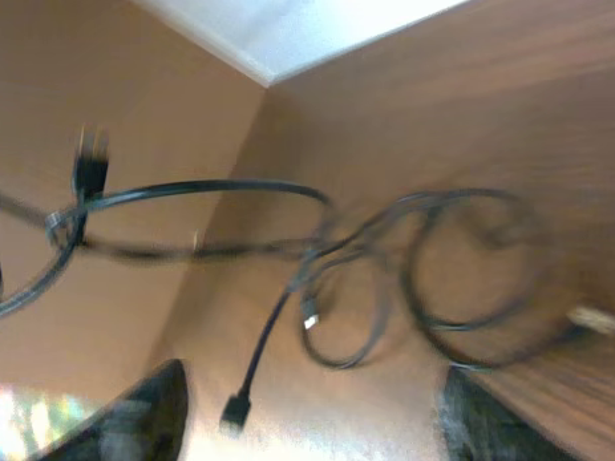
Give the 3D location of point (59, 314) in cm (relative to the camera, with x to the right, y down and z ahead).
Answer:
(-50.4, 17.0, 88.3)

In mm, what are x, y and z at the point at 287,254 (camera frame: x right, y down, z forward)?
(-29, 36, 650)

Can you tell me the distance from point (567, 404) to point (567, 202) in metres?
0.15

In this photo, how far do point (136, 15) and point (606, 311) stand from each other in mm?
964

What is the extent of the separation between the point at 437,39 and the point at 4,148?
78.2 centimetres

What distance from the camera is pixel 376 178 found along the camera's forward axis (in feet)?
1.78

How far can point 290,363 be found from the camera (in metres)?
0.54

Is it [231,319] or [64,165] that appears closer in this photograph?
[231,319]

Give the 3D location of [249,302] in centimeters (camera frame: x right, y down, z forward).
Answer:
(-9.3, 11.4, 69.1)

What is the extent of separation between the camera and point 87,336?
912 mm

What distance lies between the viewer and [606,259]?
0.951 ft

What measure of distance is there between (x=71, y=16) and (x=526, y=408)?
0.98m

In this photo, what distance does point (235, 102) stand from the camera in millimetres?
1012

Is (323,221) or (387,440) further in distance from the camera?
(323,221)

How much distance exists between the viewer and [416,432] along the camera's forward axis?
35.8 cm

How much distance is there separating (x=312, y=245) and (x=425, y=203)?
0.20m

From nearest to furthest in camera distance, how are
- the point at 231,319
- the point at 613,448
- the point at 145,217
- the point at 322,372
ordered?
the point at 613,448 < the point at 322,372 < the point at 231,319 < the point at 145,217

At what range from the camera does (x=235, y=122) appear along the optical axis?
1016 mm

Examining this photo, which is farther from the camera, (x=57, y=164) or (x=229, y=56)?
(x=229, y=56)

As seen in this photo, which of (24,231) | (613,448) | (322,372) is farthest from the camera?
(24,231)

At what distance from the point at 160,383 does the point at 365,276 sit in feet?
1.36

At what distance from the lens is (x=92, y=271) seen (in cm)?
90.4

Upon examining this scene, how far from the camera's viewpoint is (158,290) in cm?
97.2
